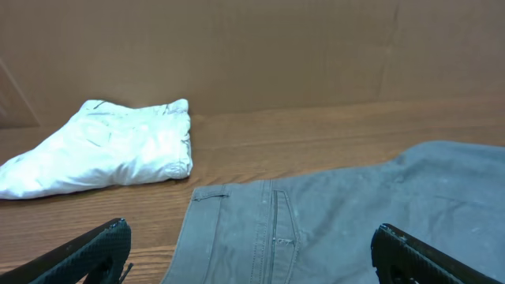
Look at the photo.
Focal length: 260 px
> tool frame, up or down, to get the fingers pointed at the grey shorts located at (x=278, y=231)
down
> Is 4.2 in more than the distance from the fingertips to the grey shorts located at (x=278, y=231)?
no
